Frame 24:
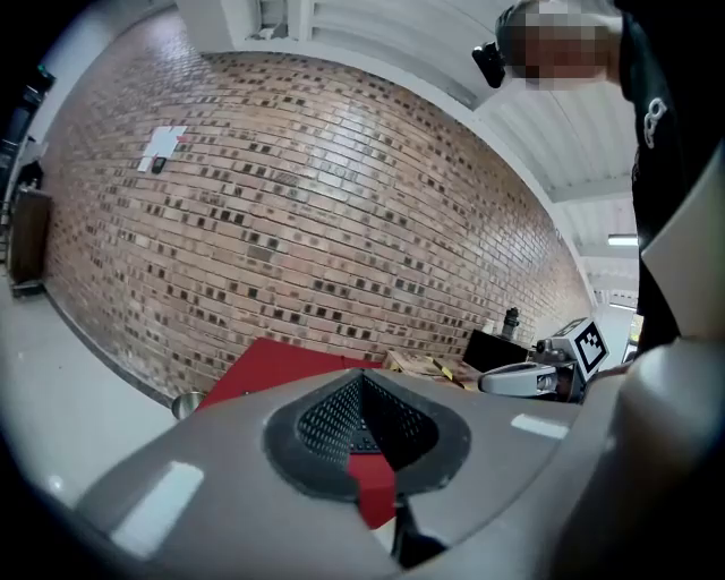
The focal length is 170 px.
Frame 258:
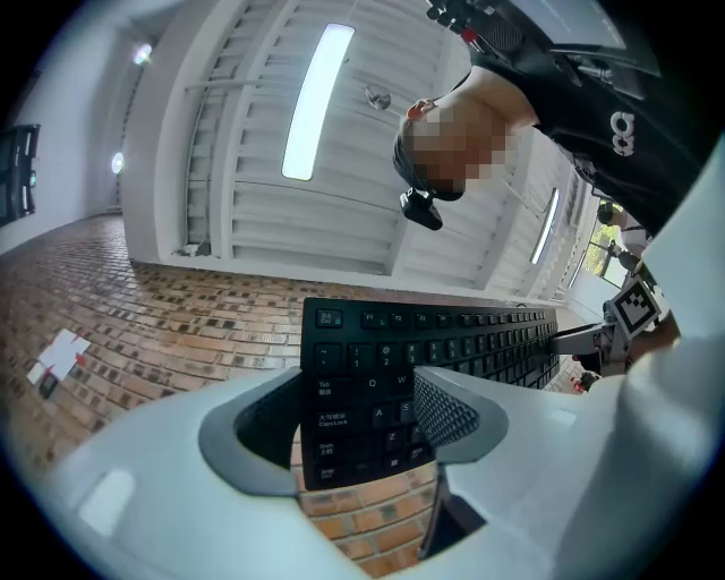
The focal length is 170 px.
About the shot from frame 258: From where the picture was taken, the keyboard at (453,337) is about 115 millimeters away.
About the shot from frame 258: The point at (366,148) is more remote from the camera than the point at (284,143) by 179 millimeters.
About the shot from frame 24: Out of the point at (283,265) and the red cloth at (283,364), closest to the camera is the red cloth at (283,364).
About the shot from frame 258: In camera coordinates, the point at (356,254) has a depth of 1662 millimeters.
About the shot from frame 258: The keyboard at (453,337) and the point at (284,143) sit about 1648 millimeters from each other.
